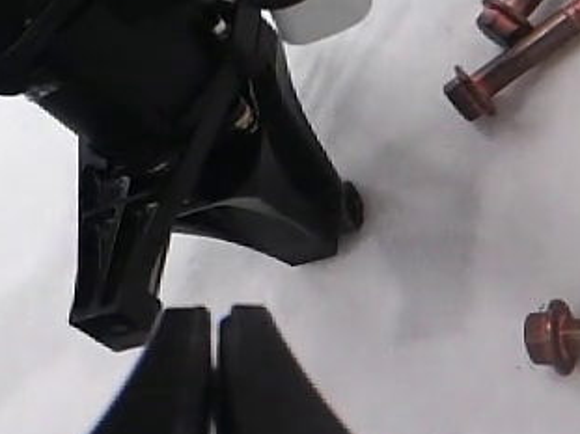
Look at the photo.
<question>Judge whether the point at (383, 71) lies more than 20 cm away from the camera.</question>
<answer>yes</answer>
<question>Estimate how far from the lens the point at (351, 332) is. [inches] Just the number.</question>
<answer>12.0</answer>
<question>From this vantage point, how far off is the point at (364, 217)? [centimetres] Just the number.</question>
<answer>31.6</answer>
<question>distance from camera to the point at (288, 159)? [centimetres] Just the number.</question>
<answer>26.7</answer>
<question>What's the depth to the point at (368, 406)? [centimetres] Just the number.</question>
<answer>29.4</answer>
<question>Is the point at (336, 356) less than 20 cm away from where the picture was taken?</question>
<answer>no</answer>
